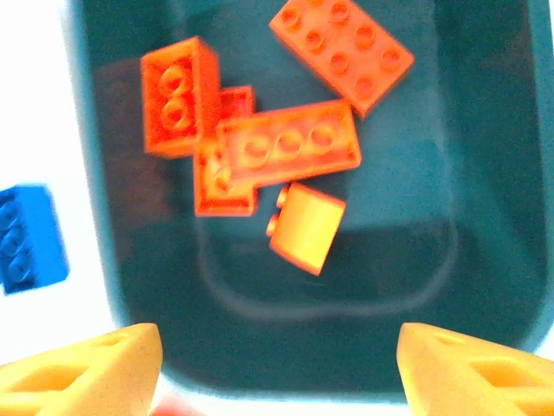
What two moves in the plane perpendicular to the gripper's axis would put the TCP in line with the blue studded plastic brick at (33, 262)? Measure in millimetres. It's 144 millimetres left and 41 millimetres down.
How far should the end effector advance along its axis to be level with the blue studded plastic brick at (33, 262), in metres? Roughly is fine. The blue studded plastic brick at (33, 262): 0.10 metres.
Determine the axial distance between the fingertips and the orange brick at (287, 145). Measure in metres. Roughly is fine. Roughly 0.09 metres.
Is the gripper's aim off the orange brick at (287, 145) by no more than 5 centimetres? yes
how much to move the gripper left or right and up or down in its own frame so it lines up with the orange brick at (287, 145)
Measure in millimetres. The gripper should go 5 millimetres right and 30 millimetres up.
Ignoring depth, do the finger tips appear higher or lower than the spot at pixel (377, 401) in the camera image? In the camera image, the finger tips appear higher than the spot at pixel (377, 401).
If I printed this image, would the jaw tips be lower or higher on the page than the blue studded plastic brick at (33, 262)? The jaw tips are lower in the image.
